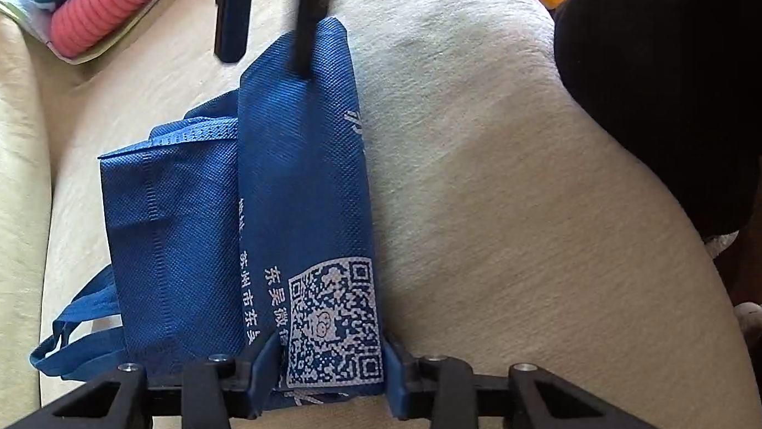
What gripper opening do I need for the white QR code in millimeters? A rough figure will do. Just about 31 mm.
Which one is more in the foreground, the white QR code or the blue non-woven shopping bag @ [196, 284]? The white QR code is closer to the camera.
